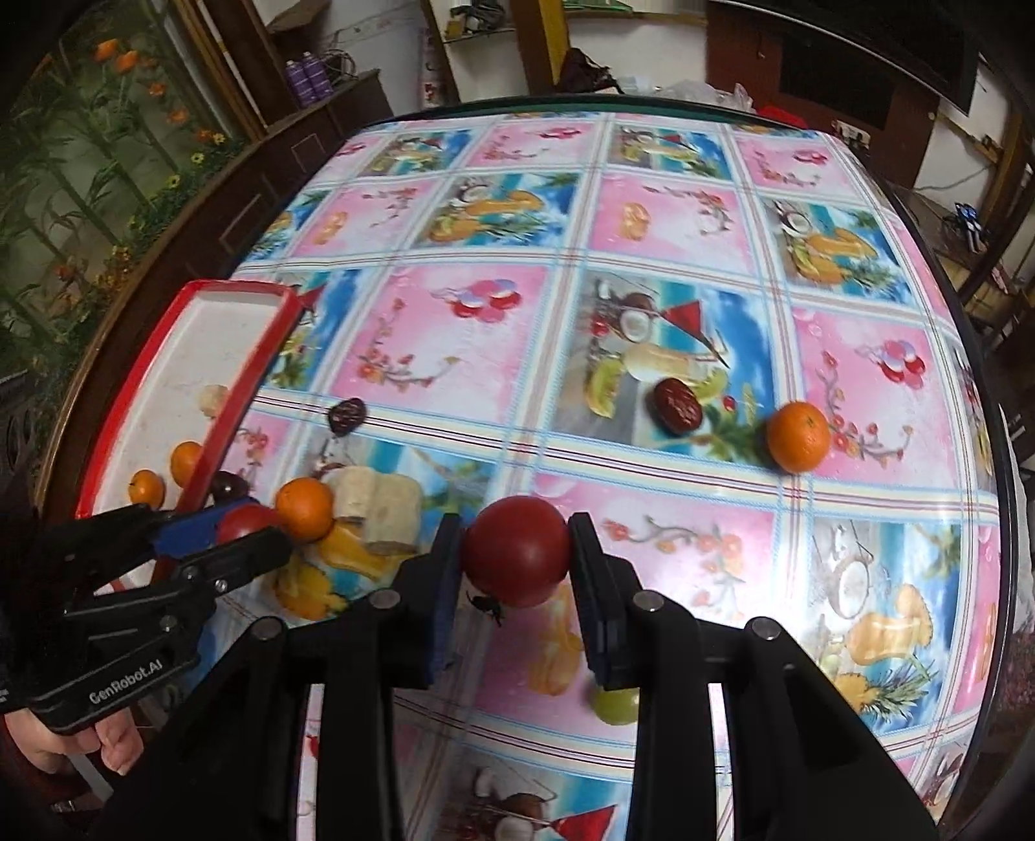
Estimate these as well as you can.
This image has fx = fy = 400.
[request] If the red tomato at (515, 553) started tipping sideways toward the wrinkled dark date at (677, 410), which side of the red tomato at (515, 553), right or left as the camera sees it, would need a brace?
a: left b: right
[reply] b
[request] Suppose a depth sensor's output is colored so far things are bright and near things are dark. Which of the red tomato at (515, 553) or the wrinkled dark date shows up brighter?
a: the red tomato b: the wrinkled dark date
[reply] b
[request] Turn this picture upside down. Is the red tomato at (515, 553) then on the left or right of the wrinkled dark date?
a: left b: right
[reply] b
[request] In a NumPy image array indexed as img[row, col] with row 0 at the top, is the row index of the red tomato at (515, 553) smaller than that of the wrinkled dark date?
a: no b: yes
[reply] a
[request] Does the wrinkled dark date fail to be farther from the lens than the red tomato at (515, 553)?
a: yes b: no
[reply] b
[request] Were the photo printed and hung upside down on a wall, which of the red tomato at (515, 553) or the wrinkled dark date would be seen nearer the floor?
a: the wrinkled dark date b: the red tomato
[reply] a
